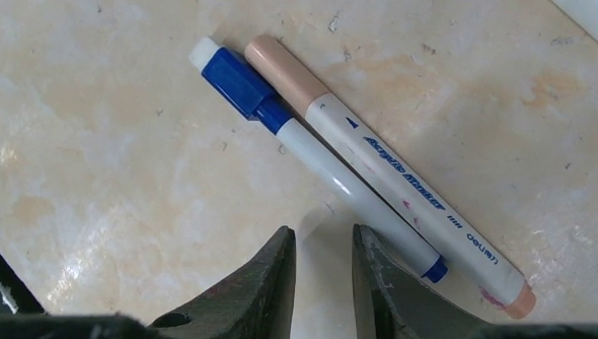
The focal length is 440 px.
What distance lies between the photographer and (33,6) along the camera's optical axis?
0.19 m

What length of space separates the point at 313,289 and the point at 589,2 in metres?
0.12

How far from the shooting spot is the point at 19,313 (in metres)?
0.21

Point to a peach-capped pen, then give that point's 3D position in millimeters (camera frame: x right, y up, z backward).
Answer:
(392, 174), at (29, -1, -135)

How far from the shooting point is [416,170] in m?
0.14

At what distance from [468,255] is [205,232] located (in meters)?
0.10

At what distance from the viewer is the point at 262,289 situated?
91mm

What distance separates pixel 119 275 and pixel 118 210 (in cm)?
2.8

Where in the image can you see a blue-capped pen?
(311, 148)

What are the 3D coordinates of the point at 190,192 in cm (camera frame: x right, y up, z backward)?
(-4.1, -0.9, -17.3)

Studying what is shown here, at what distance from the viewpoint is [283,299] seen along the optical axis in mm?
114

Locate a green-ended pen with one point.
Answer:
(584, 2)

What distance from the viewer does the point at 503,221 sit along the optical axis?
133mm

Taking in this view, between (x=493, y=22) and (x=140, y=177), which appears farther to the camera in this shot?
(x=140, y=177)

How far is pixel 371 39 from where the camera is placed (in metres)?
0.14

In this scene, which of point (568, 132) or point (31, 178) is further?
point (31, 178)

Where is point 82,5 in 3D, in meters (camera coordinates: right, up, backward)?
(-0.086, 0.066, -0.183)

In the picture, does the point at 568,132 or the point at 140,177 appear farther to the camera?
the point at 140,177

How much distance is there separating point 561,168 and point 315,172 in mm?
77

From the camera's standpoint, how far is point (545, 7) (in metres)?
0.12
